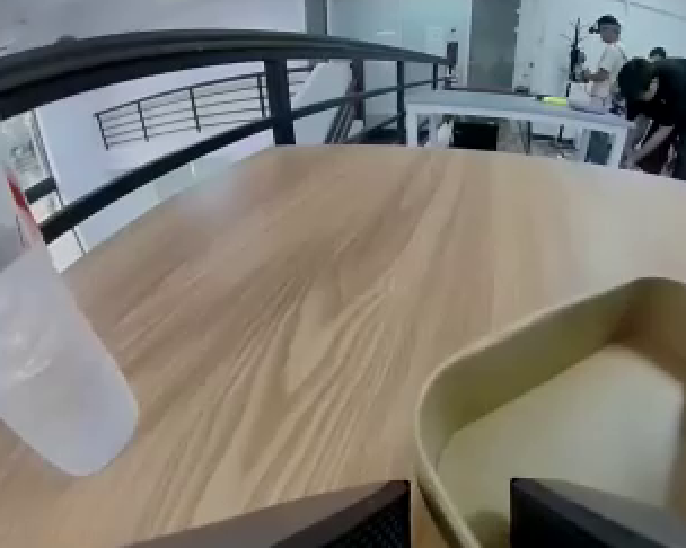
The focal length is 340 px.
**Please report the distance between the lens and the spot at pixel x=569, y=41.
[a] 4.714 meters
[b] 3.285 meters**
b

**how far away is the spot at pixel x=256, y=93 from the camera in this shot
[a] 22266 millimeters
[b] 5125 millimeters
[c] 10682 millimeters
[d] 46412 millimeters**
b

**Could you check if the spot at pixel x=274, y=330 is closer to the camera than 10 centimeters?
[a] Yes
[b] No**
b

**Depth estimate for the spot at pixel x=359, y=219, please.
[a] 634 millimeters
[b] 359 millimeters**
b

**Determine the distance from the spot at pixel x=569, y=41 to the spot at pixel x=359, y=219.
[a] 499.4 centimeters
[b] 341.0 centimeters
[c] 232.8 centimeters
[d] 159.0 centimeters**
a

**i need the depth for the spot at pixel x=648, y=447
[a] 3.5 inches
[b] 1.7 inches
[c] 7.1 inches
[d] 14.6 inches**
a

